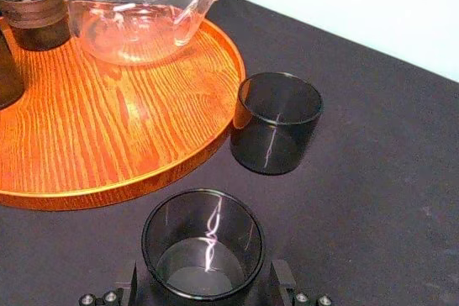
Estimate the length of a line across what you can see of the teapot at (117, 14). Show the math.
Real size ≈ 14.3 cm
Opposite edges: (70, 14), (205, 14)
Apparent size = 205 − 70 = 135 px
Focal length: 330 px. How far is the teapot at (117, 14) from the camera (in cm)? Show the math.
Distance from the camera = focal length × real size ÷ apparent size = 330 × 14.3 ÷ 135 = 35.0 cm
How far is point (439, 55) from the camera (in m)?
0.370
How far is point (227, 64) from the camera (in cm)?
37.2
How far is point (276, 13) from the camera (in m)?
0.463
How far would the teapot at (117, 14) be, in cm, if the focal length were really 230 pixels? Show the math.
Distance from the camera = focal length × real size ÷ apparent size = 230 × 14.3 ÷ 135 = 24.4 cm
